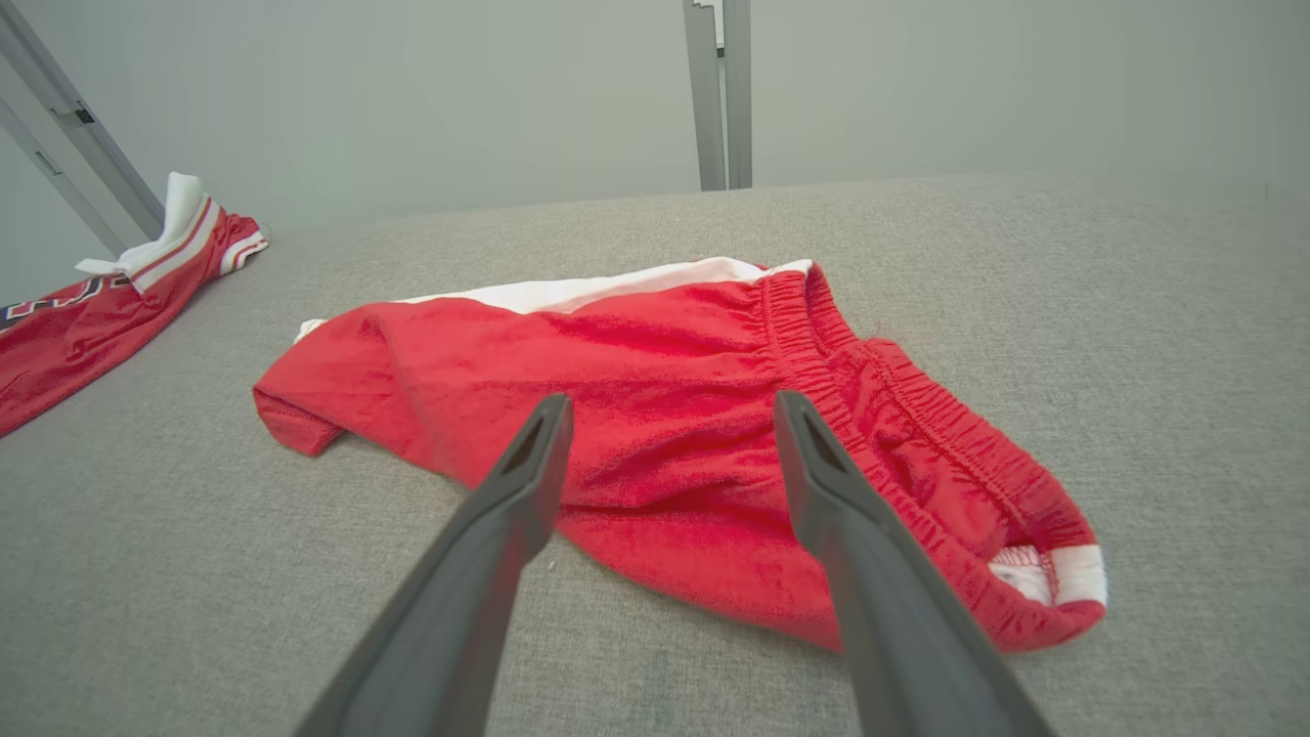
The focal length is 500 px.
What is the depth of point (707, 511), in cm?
17.7
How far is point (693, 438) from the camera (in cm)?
17.5
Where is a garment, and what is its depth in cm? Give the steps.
Pixel: (670, 344)
Endpoints: (646, 584), (768, 270)
Apparent size = sqrt((768 - 646)^2 + (584 - 270)^2) = 337 px
Real size ≈ 13.8 cm
Distance = focal length * real size / apparent size = 500 * 13.8 / 337 = 20.5 cm
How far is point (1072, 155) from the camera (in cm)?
62.6
